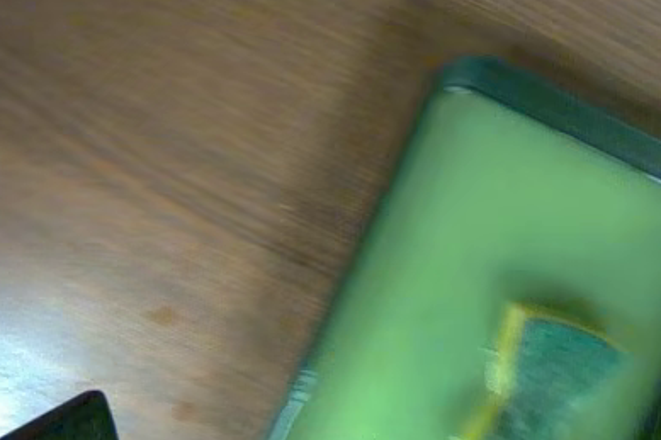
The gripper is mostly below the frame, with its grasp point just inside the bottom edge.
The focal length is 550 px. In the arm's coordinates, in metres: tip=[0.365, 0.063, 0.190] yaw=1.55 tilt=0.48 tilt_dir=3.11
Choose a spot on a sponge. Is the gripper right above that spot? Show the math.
Sponge: pixel (542, 401)
Spot straight below the gripper: (387, 297)
Offset right in the picture ≈ 0.075 m
Offset up in the picture ≈ -0.047 m
Picture right, in the arm's axes = (cos(yaw), sin(yaw)) = (cos(1.55), sin(1.55)) = (0.021, 1.000)
Picture up, in the arm's axes = (-sin(yaw), cos(yaw)) = (-1.000, 0.021)
Move = offset right × picture right + offset up × picture up = 0.075 × (0.021, 1.000) + (-0.047) × (-1.000, 0.021) = (0.049, 0.074) m
Target = tip + move = (0.365, 0.063) + (0.049, 0.074) = (0.414, 0.137) m
Length of the move = √(0.049² + 0.074²) = 0.089 m
Lined up (within 0.02 m)? 0.089 ≥ 0.02, so no
